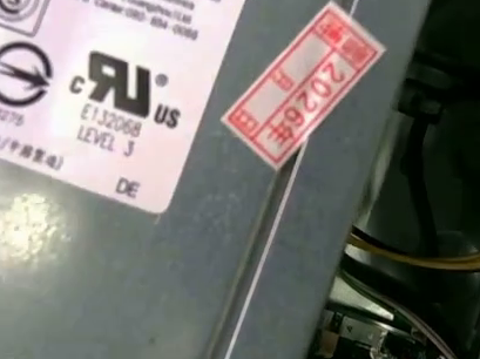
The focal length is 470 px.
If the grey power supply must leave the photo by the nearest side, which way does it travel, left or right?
Left
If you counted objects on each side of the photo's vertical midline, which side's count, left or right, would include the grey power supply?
Left
